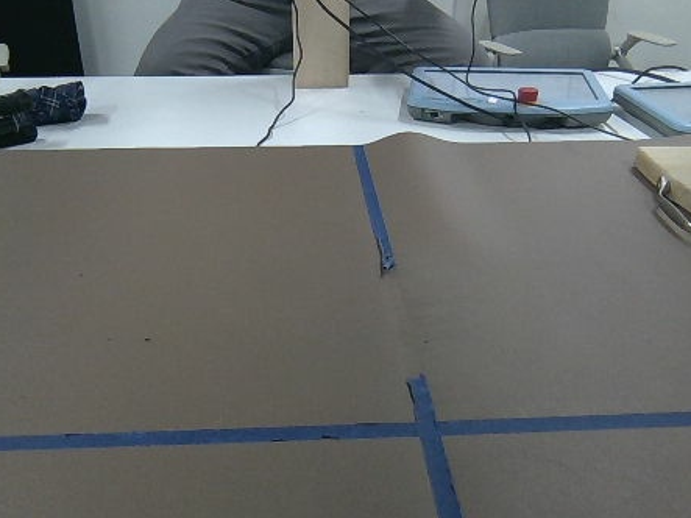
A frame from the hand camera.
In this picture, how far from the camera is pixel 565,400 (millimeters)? Pixel 565,400 sits about 359 mm away.
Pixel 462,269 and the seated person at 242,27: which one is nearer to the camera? Going with pixel 462,269.
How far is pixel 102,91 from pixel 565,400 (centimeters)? I'd say 108.8 cm.
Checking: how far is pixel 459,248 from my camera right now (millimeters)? Estimated at 506 mm.
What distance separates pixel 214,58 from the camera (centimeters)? That's 141.0 cm.
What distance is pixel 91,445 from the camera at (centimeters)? 32.7 cm from the camera.
